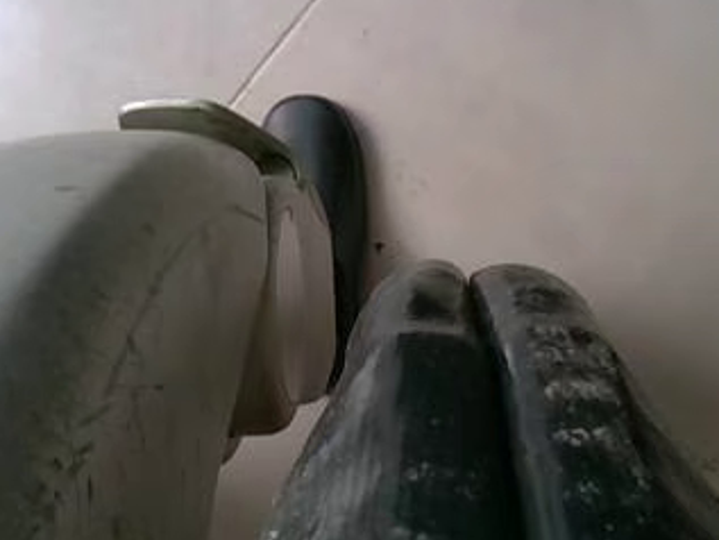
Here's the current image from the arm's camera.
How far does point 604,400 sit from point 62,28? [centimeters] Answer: 62.2 centimeters
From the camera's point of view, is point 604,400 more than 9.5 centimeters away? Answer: No
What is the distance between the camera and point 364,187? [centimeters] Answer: 62.3 centimeters
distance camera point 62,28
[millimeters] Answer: 623 millimeters
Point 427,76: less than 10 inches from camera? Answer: No
